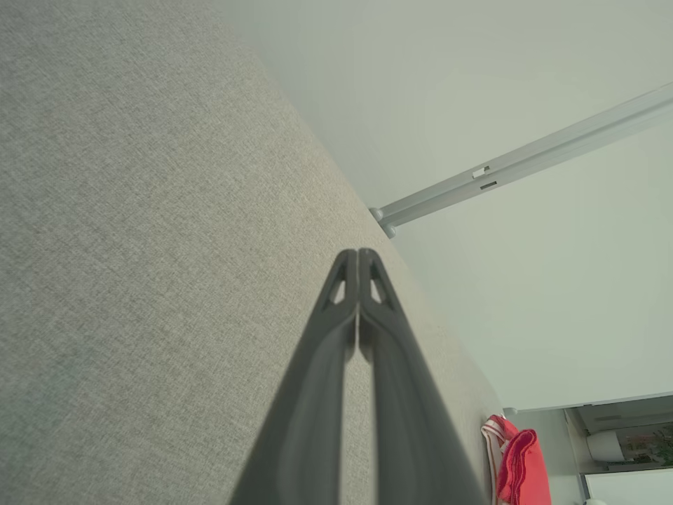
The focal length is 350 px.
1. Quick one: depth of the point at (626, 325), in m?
I'd estimate 0.791 m.
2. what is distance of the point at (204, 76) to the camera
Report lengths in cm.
27.4 cm from the camera.
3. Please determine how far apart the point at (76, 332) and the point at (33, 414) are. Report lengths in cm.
Close to 3.4 cm.
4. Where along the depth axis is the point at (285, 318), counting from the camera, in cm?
It's about 25.6 cm away.
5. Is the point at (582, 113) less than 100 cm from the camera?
yep
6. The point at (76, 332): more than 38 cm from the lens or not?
nope
